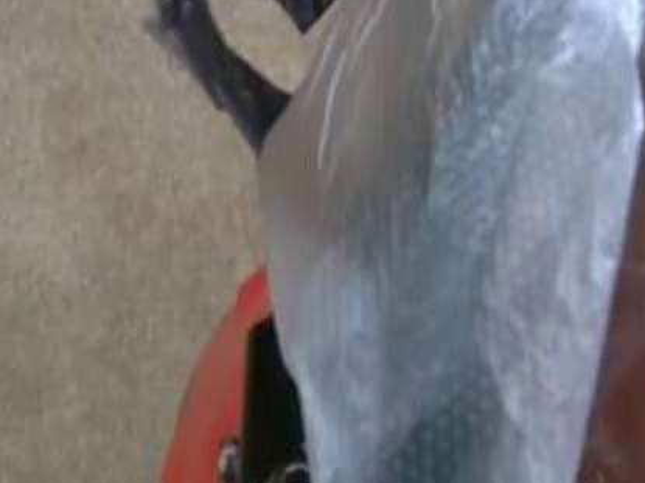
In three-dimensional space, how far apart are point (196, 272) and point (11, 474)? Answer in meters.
About 0.170 m

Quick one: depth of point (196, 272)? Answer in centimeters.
About 55.2 cm

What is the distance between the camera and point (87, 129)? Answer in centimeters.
About 59.0 cm

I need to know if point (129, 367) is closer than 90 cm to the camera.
Yes

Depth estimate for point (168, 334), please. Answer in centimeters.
About 52.0 cm

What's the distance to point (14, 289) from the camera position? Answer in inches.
About 19.8 in

